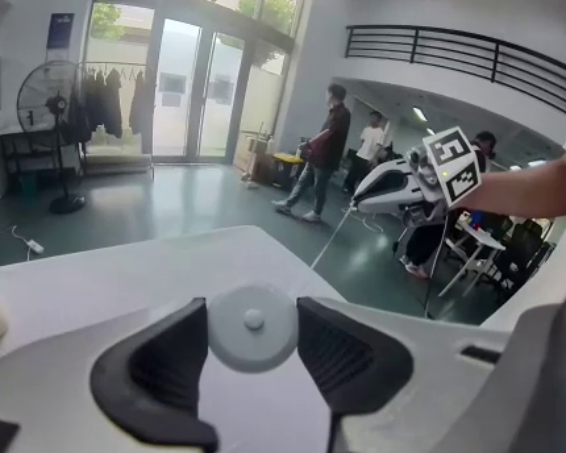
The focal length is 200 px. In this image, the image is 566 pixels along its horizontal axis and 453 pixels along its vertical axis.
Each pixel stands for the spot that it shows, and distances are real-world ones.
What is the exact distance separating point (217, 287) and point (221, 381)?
0.752 feet

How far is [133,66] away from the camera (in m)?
1.644

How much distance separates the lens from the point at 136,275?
1.384ft

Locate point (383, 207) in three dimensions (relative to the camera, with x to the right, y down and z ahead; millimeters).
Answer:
(164, -28, 310)

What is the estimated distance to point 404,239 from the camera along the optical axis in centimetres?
294.8

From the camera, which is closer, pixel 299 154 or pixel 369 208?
pixel 369 208

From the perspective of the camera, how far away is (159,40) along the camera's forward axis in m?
1.818

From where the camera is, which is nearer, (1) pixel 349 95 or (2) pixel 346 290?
(2) pixel 346 290

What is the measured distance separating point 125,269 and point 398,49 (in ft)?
18.182

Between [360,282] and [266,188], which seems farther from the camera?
[266,188]

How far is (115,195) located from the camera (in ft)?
6.101

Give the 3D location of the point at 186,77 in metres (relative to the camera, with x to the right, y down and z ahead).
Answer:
(-1.530, -2.459, 2.456)

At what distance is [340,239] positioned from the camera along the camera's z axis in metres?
2.551

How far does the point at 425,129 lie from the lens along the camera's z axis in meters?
5.717

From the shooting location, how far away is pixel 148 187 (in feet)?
7.389

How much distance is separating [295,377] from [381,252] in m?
2.513

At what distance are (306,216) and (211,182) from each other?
157.1 cm

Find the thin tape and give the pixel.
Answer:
[323,250]

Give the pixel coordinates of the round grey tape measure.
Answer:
(253,335)
